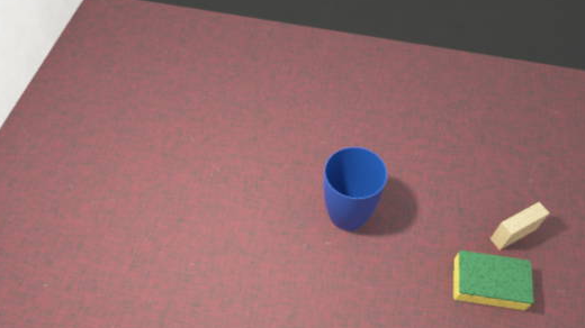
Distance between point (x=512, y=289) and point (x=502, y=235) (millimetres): 90 mm
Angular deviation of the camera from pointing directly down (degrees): 35°
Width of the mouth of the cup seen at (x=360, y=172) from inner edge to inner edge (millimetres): 90 mm
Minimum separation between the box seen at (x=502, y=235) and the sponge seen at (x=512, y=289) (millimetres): 27 mm
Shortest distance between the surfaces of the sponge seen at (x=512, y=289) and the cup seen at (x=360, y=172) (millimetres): 145 mm
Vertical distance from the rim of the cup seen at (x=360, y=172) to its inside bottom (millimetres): 122 mm
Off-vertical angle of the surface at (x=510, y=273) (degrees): 90°
